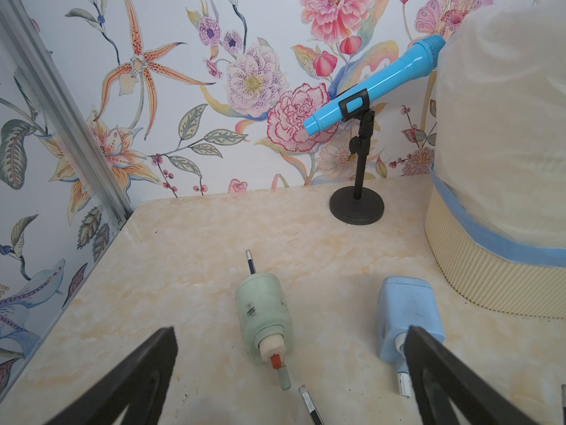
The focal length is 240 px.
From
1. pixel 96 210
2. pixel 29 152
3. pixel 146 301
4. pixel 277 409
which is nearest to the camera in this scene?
pixel 277 409

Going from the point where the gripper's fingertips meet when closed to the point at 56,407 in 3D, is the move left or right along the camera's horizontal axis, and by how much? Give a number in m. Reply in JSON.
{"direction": "left", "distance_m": 0.258}

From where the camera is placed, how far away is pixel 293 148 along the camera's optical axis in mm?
529

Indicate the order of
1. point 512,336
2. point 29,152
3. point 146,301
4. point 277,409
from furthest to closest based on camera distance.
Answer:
point 29,152
point 146,301
point 512,336
point 277,409

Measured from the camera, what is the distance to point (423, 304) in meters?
0.24

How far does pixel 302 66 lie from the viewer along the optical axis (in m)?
0.44

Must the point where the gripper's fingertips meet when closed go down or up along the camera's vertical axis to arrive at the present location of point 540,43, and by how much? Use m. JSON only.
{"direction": "up", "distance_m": 0.164}

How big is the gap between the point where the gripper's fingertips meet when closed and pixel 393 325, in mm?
184

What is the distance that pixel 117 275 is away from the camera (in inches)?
16.57

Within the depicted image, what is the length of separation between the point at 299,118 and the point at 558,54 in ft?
1.25

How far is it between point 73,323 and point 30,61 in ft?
1.29

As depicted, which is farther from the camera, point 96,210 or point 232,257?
point 96,210

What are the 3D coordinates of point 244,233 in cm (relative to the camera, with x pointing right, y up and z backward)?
(-7.5, -3.7, -47.3)

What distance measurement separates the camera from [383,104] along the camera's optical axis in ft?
1.58

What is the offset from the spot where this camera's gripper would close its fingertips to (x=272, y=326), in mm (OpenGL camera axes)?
(-14, -61, -152)

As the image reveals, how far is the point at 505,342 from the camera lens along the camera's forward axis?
28.2 centimetres

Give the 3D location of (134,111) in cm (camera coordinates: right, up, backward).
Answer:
(-28.9, 18.6, -47.2)

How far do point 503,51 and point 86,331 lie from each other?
0.57 m

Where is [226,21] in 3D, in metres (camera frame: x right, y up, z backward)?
(-0.094, 0.300, -0.395)

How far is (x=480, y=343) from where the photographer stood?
0.937ft

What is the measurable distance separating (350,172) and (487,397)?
538 mm

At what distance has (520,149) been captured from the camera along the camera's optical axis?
191 mm

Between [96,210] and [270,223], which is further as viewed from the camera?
[96,210]

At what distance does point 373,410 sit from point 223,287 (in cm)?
24.5

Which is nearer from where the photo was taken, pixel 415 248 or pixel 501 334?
pixel 501 334

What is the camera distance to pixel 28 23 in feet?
1.26

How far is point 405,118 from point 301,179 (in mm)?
260
